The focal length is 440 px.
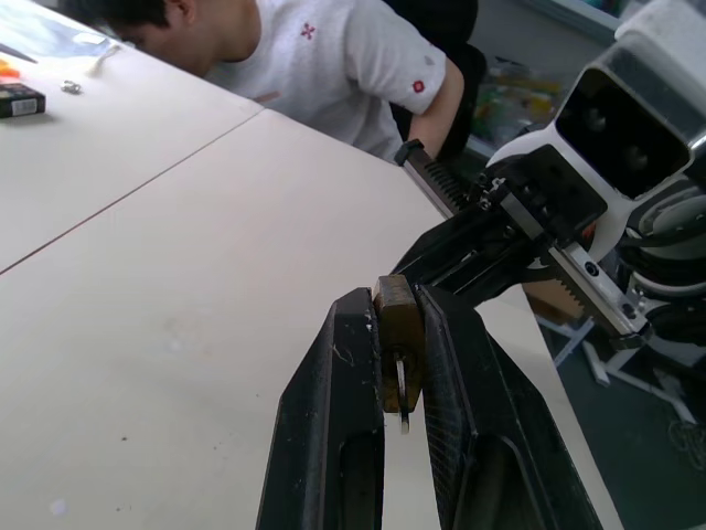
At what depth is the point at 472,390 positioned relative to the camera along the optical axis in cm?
6.3

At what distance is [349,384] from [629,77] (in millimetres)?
124

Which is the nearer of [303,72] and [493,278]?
[493,278]

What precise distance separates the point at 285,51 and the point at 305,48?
0.117ft

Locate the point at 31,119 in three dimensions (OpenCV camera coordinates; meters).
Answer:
(-0.271, -0.124, 0.361)

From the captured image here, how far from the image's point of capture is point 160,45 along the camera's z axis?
0.67m

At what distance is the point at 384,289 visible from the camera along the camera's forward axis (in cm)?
10.0

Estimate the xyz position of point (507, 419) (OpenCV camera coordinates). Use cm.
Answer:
(2.2, 2.1, 6.0)

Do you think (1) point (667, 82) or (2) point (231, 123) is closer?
(1) point (667, 82)

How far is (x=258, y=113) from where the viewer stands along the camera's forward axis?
23.81 inches

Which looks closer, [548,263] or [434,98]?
[548,263]

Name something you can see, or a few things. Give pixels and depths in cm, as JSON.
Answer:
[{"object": "brass padlock", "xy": [397, 332], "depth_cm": 8.8}]

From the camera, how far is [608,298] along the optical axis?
0.14 m

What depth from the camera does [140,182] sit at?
34.7 centimetres

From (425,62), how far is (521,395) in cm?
79.2

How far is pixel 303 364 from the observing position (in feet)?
0.24

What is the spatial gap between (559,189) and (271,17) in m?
0.74

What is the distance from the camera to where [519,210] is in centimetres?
15.3
